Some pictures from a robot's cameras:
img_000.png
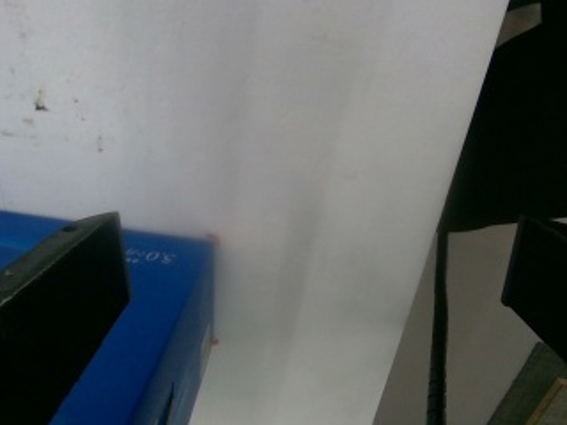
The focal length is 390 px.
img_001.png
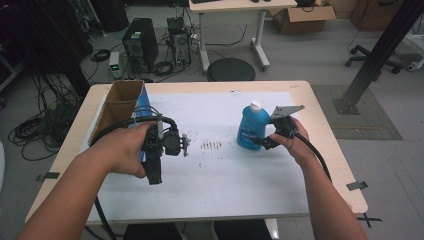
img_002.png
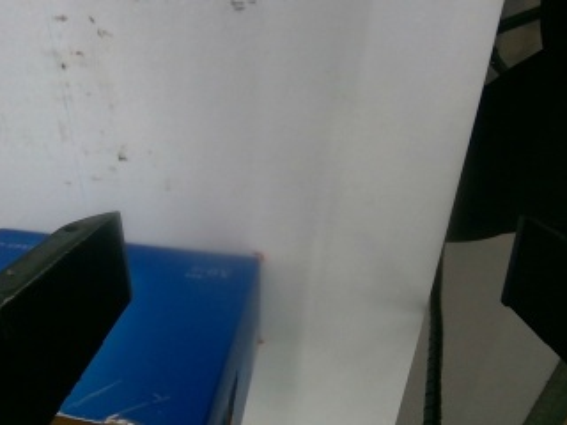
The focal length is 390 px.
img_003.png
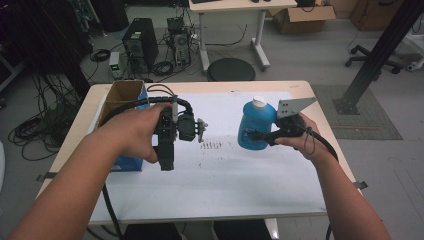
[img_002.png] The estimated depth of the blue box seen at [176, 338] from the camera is twenty-four centimetres.
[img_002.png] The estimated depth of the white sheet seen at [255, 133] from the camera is twenty-eight centimetres.
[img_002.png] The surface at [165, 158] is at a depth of thirty centimetres.
